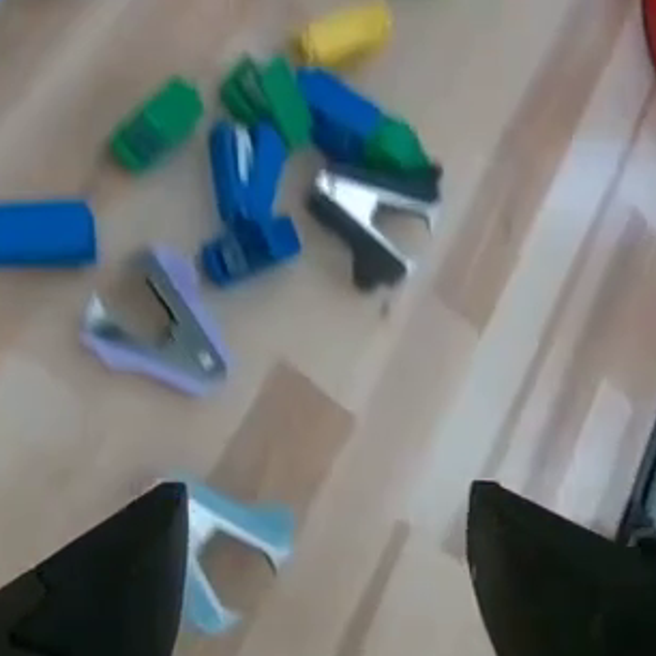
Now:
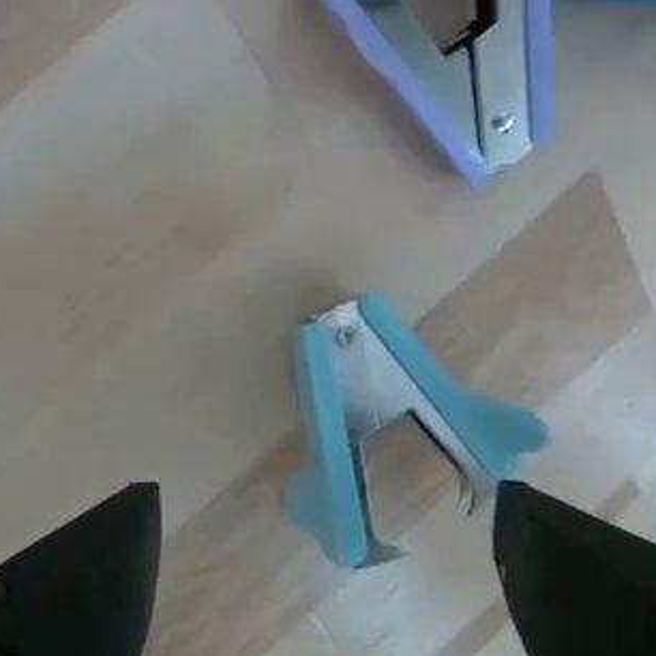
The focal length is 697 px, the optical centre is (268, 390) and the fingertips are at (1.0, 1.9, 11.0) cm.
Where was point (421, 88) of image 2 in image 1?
[157, 364]
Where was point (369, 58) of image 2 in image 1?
[114, 365]
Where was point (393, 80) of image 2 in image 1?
[136, 367]
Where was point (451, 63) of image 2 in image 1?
[167, 347]
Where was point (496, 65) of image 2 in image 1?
[190, 337]
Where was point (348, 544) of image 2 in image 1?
[209, 620]
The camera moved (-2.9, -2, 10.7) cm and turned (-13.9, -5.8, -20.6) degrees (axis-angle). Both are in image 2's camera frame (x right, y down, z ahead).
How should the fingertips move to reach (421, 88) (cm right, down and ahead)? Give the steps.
Match in image 1: (157, 364)
Lens distortion: small
With the camera's turn undone = (157, 364) rotated by (13.9, 5.8, 20.6) degrees = (272, 168)
Shift in x = 272 − 421 = -149 px
Pixels from centre = 272 − 268 = 4 px
Depth = (focal length × move right − pixels from centre × move ahead) / shift = (697 × (-2.9) − 4 × 10.7) / (-149) = (-2021.3 − 42.8) / (-149) = -2064.1 / (-149) = 13.9 cm
Right of the camera = (x − centre x) × depth / focal length = (421 − 268) × 13.9 / 697 = 3.1 cm
Down from the camera = (y − centre y) × depth / focal length = (88 − 390) × 13.9 / 697 = -6.0 cm
Offset = (right, down, depth) − fingertips = (3.1, -6.0, 13.9) − (1.0, 1.9, 11.0) = (2.1, -7.9, 2.9) cm
Between the fingers? no
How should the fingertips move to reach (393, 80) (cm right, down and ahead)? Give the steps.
Match in image 1: (136, 367)
Lens distortion: small
With the camera's turn undone = (136, 367) rotated by (13.9, 5.8, 20.6) degrees = (250, 163)
Shift in x = 250 − 393 = -143 px
Pixels from centre = 250 − 268 = -18 px
Depth = (focal length × move right − pixels from centre × move ahead) / shift = (697 × (-2.9) − (-18) × 10.7) / (-143) = (-2021.3 − (-192.6)) / (-143) = -1828.7 / (-143) = 12.8 cm
Right of the camera = (x − centre x) × depth / focal length = (393 − 268) × 12.8 / 697 = 2.3 cm
Down from the camera = (y − centre y) × depth / focal length = (80 − 390) × 12.8 / 697 = -5.7 cm
Offset = (right, down, depth) − fingertips = (2.3, -5.7, 12.8) − (1.0, 1.9, 11.0) = (1.3, -7.6, 1.8) cm
Between the fingers? no
